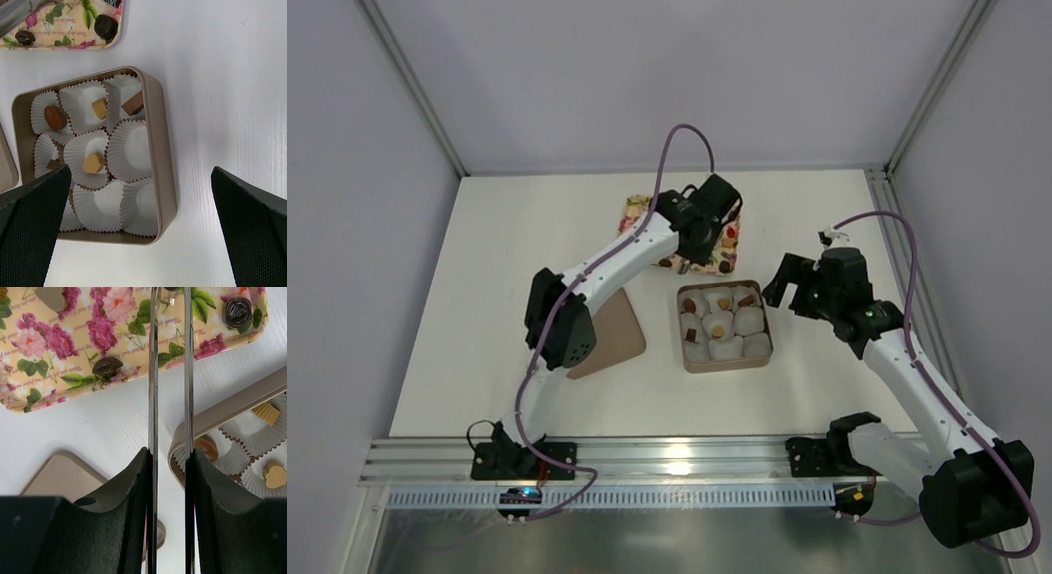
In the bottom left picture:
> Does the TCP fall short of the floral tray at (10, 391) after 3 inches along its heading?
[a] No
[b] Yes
b
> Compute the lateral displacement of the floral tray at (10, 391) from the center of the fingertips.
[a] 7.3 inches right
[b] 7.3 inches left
b
